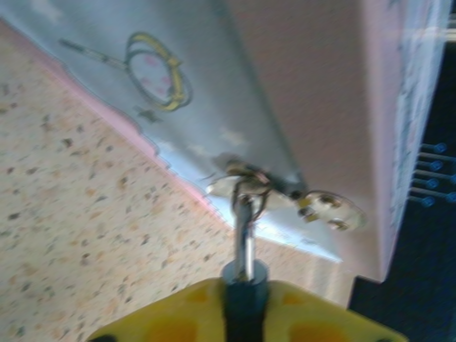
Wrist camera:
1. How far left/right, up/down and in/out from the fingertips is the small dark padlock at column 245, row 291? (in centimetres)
0.0 cm to the right, 1.7 cm up and 1.3 cm back from the fingertips.
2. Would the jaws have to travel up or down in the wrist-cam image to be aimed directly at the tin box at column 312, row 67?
Up, in its own frame.
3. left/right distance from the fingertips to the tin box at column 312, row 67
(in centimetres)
Probably 0.8 cm to the right.
